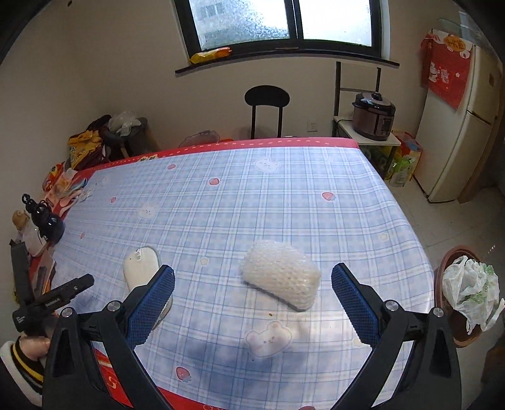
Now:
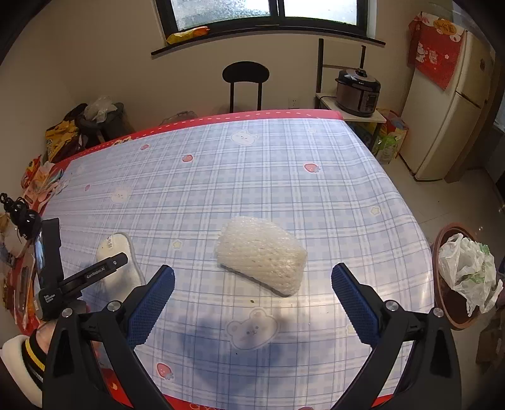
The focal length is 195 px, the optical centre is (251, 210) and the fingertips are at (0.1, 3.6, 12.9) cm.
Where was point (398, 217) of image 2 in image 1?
[404, 242]
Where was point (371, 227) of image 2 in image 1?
[379, 252]
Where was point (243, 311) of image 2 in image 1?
[261, 323]
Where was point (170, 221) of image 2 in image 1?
[198, 239]
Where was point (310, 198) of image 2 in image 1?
[326, 224]
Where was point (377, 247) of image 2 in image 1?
[384, 269]
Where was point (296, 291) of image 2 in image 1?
[310, 307]
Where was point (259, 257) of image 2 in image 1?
[279, 276]
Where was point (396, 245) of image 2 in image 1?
[401, 268]
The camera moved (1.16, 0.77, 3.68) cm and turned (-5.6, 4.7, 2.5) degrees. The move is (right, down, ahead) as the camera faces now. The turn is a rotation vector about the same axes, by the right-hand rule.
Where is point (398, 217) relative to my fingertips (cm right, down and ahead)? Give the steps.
Match in image 1: (404, 242)
Lens distortion: too large to triangulate
Estimated depth: about 24.8 cm
Right of the camera: about 23.7 cm
Down from the camera: about 1.2 cm
Offset = (right, down, depth) - fingertips = (23.7, 1.2, 24.8) - (0.1, 3.6, 12.9) = (23.6, -2.4, 11.9) cm
Between the fingers? no
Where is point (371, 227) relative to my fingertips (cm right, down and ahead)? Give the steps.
Match in image 1: (379, 252)
Lens distortion: too large to triangulate
Estimated depth: about 26.7 cm
Right of the camera: about 19.1 cm
Down from the camera: about 2.8 cm
Offset = (right, down, depth) - fingertips = (19.1, 2.8, 26.7) - (0.1, 3.6, 12.9) = (19.0, -0.8, 13.8) cm
Between the fingers? no
